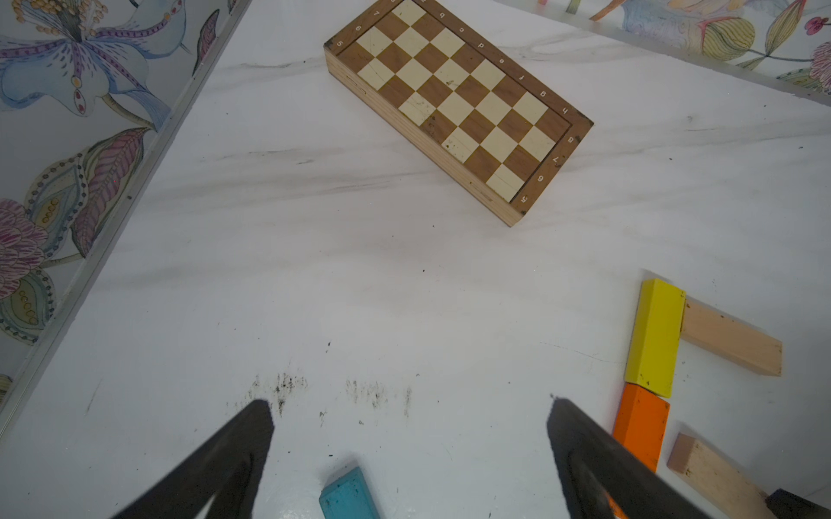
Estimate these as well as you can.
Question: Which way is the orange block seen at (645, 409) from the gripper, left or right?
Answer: right

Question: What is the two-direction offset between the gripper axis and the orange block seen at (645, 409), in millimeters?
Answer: right 184, then down 119

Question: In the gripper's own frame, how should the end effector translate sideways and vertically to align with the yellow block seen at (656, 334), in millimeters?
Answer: right 206, then down 80

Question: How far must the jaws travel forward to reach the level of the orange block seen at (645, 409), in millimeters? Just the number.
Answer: 90

